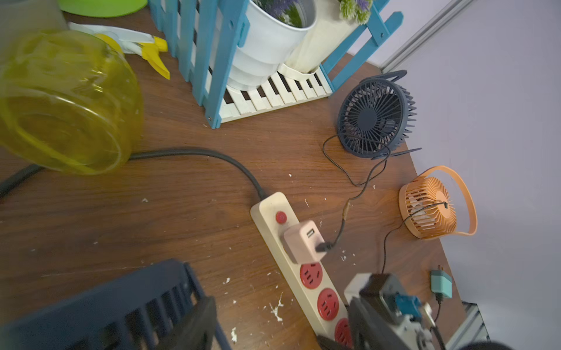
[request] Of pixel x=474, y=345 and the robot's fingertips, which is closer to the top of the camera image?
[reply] the robot's fingertips
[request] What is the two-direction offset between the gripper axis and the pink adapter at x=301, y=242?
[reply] right: 24 mm; down: 67 mm
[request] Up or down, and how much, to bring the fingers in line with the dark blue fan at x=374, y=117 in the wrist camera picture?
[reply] up: 35 mm
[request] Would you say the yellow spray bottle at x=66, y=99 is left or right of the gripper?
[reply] left
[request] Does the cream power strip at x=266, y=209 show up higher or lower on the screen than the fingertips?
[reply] higher
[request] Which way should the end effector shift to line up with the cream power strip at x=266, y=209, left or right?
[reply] left
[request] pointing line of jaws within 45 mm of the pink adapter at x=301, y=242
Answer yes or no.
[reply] no
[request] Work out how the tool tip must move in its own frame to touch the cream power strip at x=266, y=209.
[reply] left: 18 mm; down: 49 mm; forward: 153 mm
